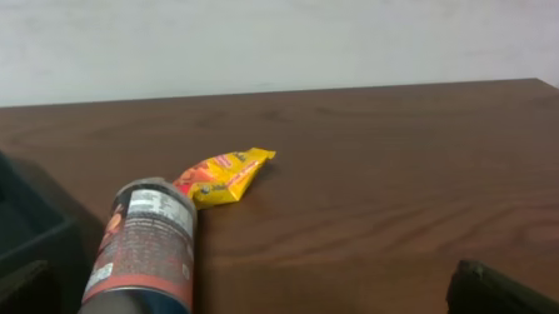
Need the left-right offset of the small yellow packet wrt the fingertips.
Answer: For the small yellow packet: 3.2cm to the left.
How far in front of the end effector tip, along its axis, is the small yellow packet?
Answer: About 25.5cm.
